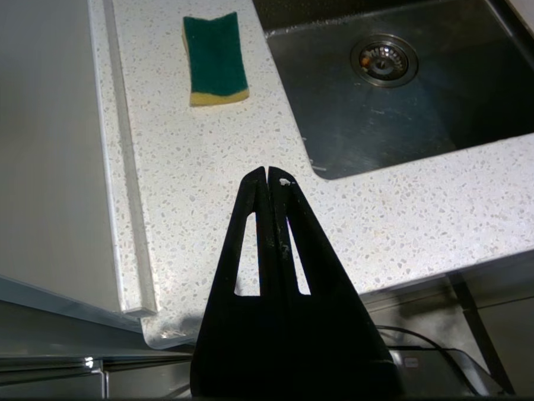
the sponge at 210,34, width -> The sponge at 210,34 has a width of 5.2 cm.
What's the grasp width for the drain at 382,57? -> In reality, the drain at 382,57 is 11.8 cm wide.
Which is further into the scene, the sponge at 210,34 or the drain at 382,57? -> From the camera's viewpoint, the farther of the sponge at 210,34 and the drain at 382,57 is the drain.
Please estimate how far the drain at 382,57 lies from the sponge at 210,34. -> The distance from the drain at 382,57 to the sponge at 210,34 is 41.0 cm.
